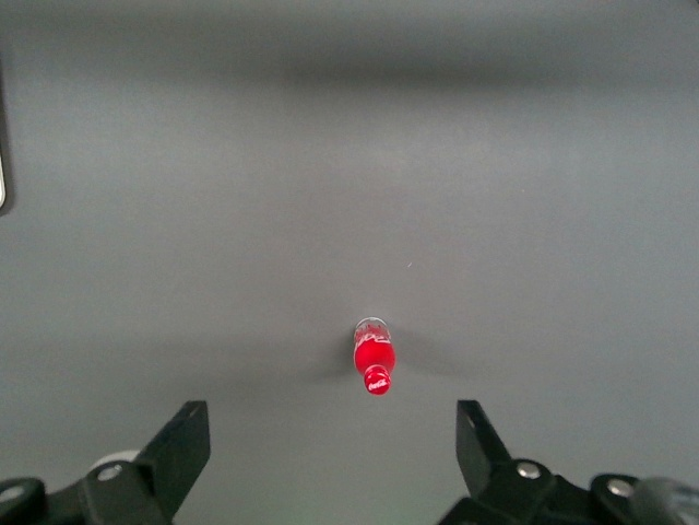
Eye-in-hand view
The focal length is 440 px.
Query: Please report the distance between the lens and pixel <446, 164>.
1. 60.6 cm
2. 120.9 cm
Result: 1
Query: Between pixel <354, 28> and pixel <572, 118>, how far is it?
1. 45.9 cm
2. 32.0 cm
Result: 2
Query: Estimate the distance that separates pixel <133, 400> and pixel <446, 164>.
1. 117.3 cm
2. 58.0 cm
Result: 2
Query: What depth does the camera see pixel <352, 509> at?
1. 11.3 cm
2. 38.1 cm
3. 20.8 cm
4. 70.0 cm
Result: 4
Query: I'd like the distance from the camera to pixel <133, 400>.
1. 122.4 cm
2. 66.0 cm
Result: 2
